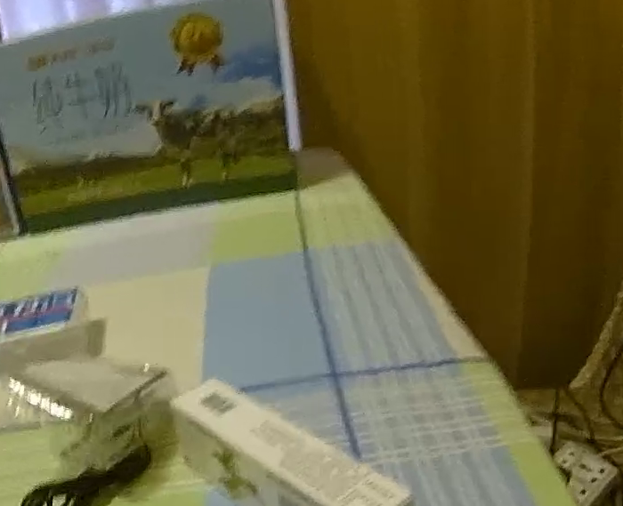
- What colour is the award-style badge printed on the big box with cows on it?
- The badge is gold.
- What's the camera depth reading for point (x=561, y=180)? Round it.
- Approximately 87 cm
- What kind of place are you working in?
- Indoors, at a cloth-covered table
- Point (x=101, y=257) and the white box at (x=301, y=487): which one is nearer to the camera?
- The white box at (x=301, y=487)
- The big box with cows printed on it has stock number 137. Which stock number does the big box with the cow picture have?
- Its stock number is 137.
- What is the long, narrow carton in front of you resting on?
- The long, narrow carton is resting on the checked tablecloth.
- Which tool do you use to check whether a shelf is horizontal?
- A spirit level
